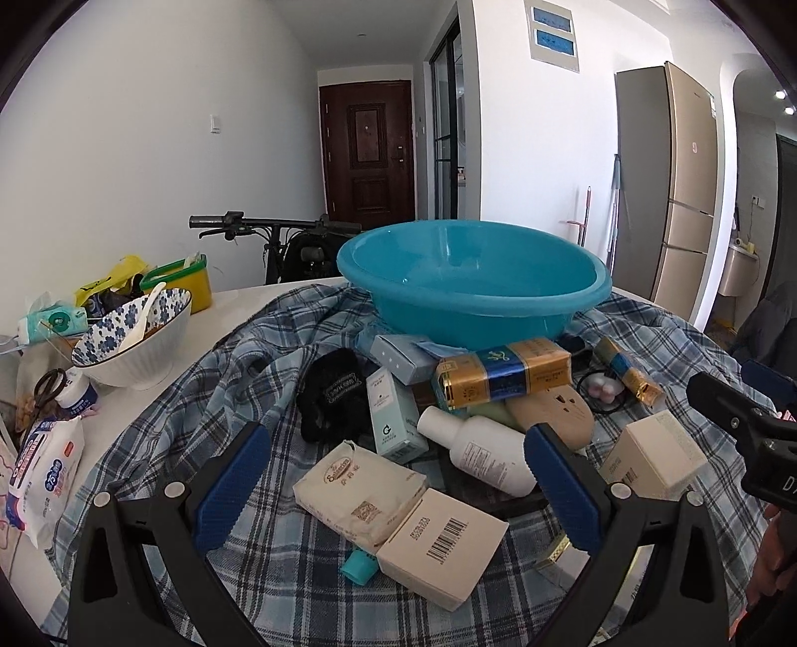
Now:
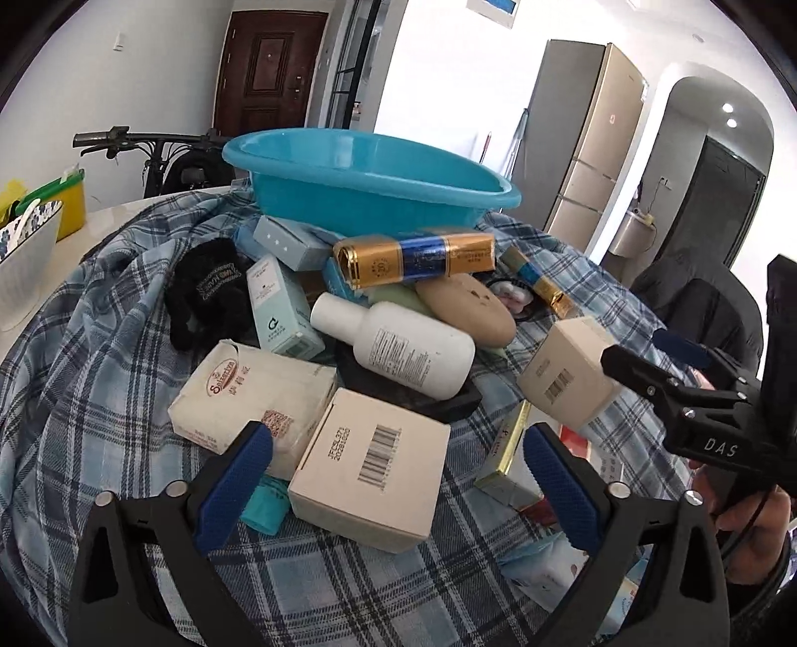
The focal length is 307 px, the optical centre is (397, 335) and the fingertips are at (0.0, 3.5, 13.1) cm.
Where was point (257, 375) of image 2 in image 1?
[363, 473]
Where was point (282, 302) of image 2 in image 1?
[394, 413]
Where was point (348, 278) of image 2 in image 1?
[445, 398]
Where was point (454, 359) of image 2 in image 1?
[525, 469]
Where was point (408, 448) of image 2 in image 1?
[469, 537]
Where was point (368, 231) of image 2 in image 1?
[468, 345]
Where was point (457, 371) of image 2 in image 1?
[528, 478]
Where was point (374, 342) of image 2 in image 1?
[464, 451]
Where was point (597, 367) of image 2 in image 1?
[658, 468]
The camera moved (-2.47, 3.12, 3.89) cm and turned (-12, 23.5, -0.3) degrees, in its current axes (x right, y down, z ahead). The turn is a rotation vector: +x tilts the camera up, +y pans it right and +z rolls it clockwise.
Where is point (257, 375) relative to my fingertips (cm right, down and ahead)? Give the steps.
Match in image 1: (363, 473)
Lens distortion: too large to triangulate
Estimated depth ~ 13.6 cm
Right of the camera ~ -6.8 cm
Down from the camera ~ 1.9 cm
From the fingertips = (right, down, depth) - fingertips = (-6.8, 1.9, 13.6) - (0.0, 3.5, 13.1) = (-6.8, -1.6, 0.5) cm
Between the fingers? no
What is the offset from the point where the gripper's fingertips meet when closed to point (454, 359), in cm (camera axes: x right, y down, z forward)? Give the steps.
Match in image 1: (525, 469)
Lens distortion: too large to triangulate
Estimated depth ~ 15.6 cm
Right of the camera = (x - centre x) * depth / focal length = (454 - 397) * 15.6 / 307 = 2.9 cm
Down from the camera = (y - centre y) * depth / focal length = (359 - 335) * 15.6 / 307 = 1.2 cm
From the fingertips = (right, down, depth) - fingertips = (2.9, 1.2, 15.6) - (0.0, 3.5, 13.1) = (2.9, -2.3, 2.5) cm
Between the fingers? no
